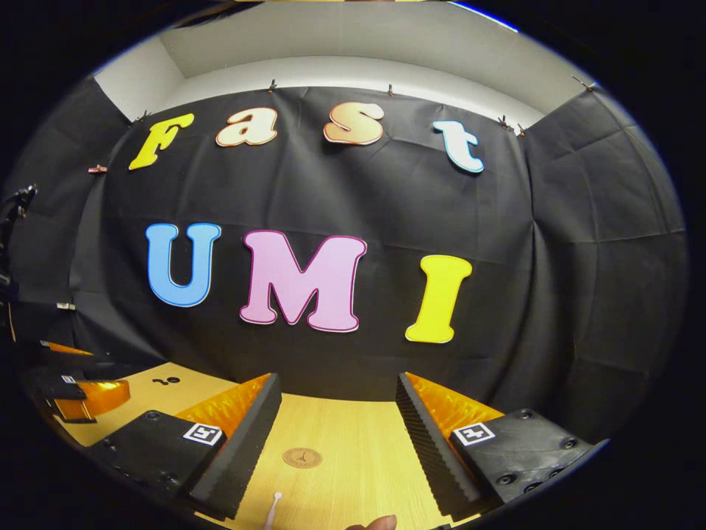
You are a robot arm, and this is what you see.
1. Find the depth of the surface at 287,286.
Depth: 64.7 cm.
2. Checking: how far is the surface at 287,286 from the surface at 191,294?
I'd say 32.8 cm.
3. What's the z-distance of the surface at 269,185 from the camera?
Its depth is about 64.5 cm.
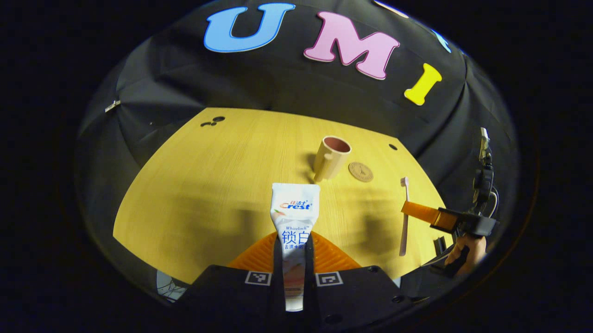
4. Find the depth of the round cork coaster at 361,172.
Depth: 44.3 cm.
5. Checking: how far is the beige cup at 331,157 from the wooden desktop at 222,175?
I'd say 25.5 cm.
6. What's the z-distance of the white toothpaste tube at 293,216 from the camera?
Its depth is about 13.0 cm.
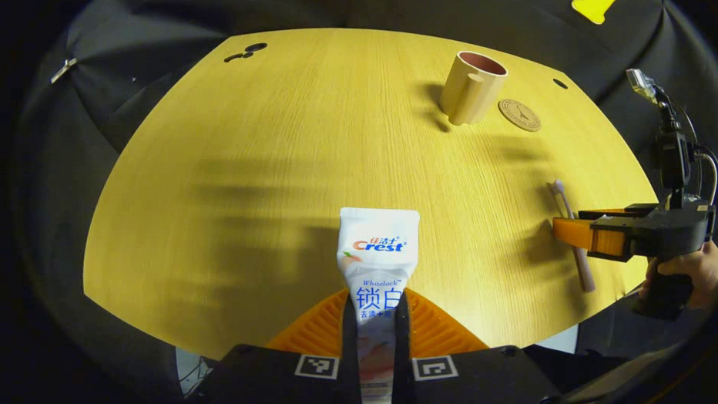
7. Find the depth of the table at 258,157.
Depth: 28.1 cm.
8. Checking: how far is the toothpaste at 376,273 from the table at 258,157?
I'd say 22.7 cm.
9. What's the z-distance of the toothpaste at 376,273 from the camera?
Its depth is about 12.8 cm.
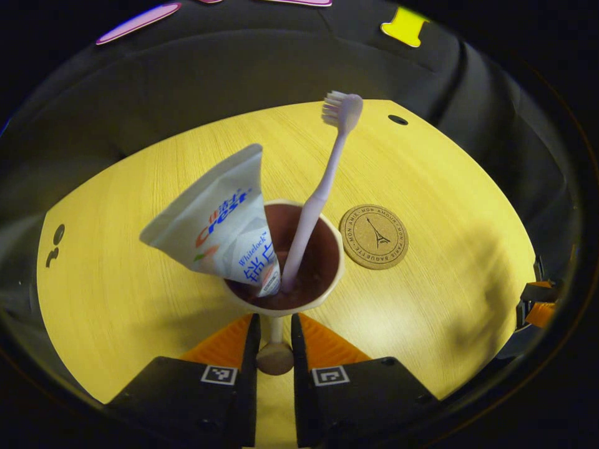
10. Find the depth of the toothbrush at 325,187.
Depth: 12.0 cm.
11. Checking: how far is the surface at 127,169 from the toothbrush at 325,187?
I'd say 36.8 cm.
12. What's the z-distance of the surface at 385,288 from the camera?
Its depth is about 19.3 cm.
